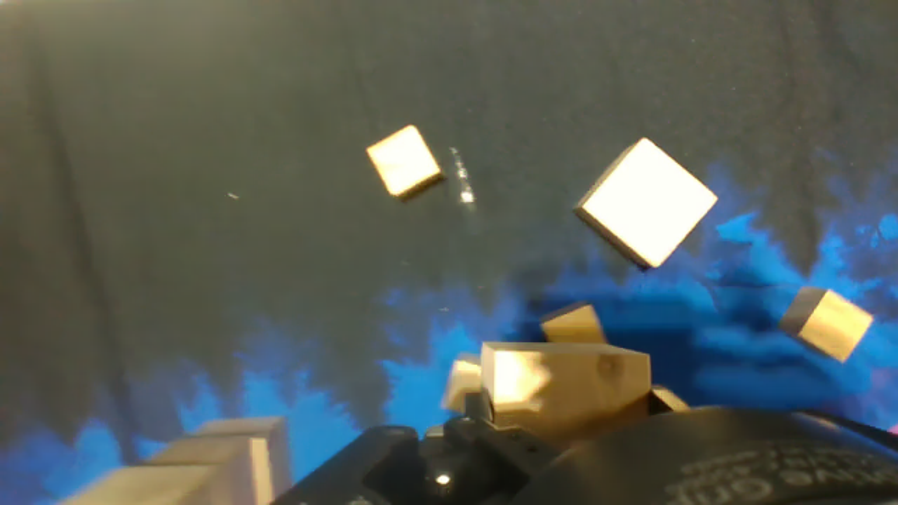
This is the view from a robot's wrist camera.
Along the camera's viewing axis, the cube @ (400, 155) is three hundred sixty millimetres out.
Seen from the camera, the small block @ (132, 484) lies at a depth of two hundred eighty-two millimetres.
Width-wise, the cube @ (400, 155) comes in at thirty-one millimetres.
